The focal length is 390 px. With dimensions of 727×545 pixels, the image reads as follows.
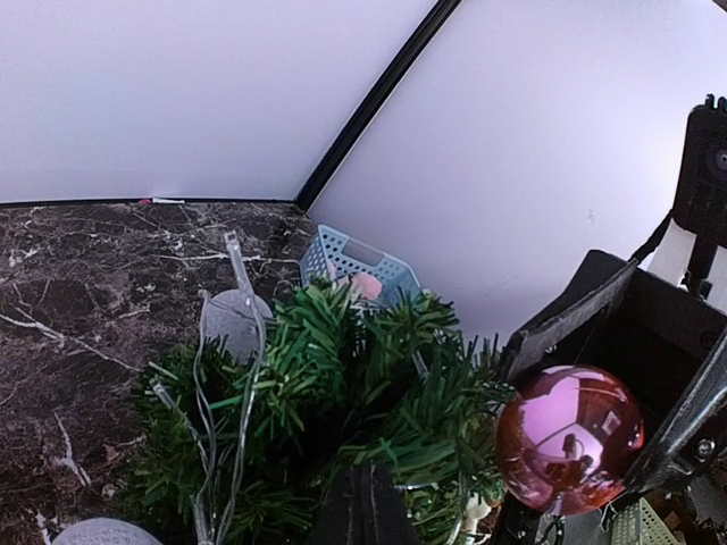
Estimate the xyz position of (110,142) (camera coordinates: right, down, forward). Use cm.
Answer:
(-34.4, -18.6, 45.7)

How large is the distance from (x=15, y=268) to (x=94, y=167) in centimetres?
21.1

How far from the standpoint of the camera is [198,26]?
42.3 cm

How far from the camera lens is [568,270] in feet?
2.152

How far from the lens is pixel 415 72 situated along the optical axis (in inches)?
30.15

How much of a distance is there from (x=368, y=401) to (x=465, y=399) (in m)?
0.035

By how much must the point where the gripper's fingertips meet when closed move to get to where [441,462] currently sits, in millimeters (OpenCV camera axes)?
(26, 8, 23)

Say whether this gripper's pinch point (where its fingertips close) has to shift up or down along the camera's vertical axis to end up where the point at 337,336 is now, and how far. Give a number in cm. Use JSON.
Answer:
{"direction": "up", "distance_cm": 3.0}

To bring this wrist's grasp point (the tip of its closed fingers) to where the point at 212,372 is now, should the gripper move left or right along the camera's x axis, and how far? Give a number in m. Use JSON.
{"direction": "left", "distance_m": 0.060}

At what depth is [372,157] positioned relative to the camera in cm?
84.4

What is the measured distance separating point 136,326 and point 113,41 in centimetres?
34.6

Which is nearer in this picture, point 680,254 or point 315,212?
point 680,254

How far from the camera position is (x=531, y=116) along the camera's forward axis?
655 millimetres

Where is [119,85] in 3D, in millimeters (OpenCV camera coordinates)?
(-306, -246, 405)

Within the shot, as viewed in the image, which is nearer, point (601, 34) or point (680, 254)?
point (680, 254)

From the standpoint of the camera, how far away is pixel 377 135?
832 mm

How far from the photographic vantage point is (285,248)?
0.698 meters

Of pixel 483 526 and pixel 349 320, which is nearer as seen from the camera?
pixel 349 320

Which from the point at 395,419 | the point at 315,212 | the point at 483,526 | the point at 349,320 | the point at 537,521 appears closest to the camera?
the point at 395,419

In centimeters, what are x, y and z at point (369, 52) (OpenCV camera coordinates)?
(3.2, -44.4, 69.8)

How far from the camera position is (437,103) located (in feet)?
2.462

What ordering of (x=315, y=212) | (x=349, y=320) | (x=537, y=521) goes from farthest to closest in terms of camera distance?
1. (x=315, y=212)
2. (x=537, y=521)
3. (x=349, y=320)

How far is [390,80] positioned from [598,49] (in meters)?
0.445

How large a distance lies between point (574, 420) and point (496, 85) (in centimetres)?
75.5

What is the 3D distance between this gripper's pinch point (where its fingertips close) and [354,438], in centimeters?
3.6

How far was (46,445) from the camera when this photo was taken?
229mm

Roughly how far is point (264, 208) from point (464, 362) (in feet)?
2.243
